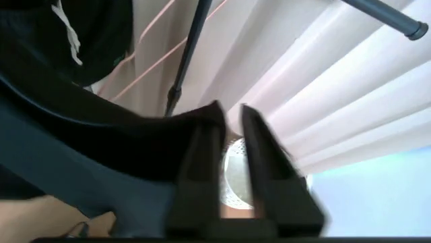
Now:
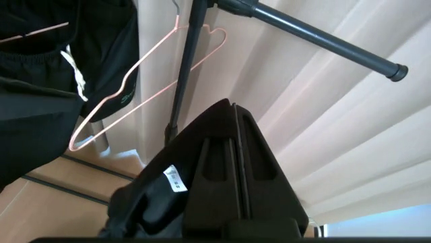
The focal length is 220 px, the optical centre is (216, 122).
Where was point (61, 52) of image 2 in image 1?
[52, 7]
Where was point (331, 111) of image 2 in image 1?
[330, 70]
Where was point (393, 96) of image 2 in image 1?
[392, 54]
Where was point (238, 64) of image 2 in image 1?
[239, 21]
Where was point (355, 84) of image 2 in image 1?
[358, 42]
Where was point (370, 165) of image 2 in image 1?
[359, 120]
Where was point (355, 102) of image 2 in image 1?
[354, 60]
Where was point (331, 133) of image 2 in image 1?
[327, 92]
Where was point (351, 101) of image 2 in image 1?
[351, 60]
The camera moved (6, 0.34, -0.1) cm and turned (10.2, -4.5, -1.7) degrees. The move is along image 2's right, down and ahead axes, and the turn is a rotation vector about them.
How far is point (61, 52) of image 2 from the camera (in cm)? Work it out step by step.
In image 1: (52, 7)
Lens distortion: too large to triangulate
Depth by eye ≈ 43.7 cm
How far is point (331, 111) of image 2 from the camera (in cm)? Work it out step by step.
In image 1: (330, 70)
Lens distortion: small
Corrected for the turn = (330, 70) rotated by (-10.2, 4.5, 1.7) degrees = (351, 112)
Disparity in x = 351 - 331 = 20 px
Pixels from centre = 351 - 216 = 135 px
Depth = (focal length × move right - pixels from centre × move ahead) / disparity = (220 × 6 - 135 × (-0.1)) / 20 = (1320 - (-13.5)) / 20 = 1333.5 / 20 = 66.7 cm
